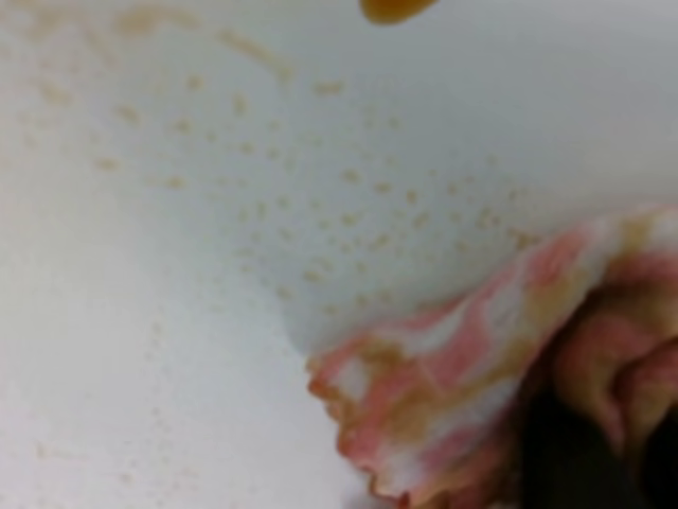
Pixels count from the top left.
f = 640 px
What's the distance to pixel (663, 167) from the camera position in millimeters? 120 millimetres
What's the distance to pixel (623, 118) from the camera position in millimeters? 116 millimetres
Estimate the real-world distance between pixel (623, 118) and pixel (663, 167). [millimeters] 13 millimetres
